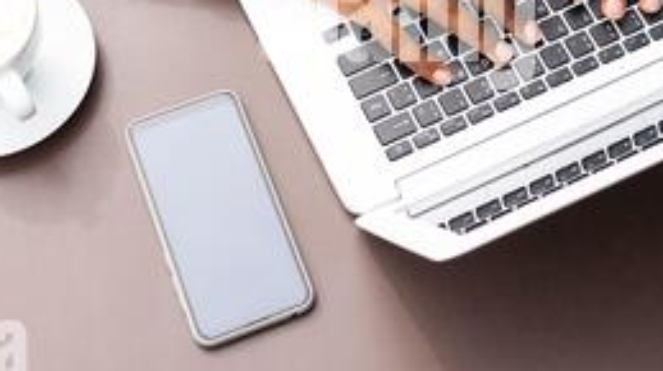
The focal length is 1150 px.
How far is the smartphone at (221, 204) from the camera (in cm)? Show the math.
Edges: (174, 106), (261, 331)
Physical size parallel to the image plane ~ 14.6 cm
Size in the image = sqrt((261 - 174)**2 + (331 - 106)**2) = 241 px
Depth = focal length * physical size / size in the image = 1150 * 14.6 / 241 = 69.7 cm
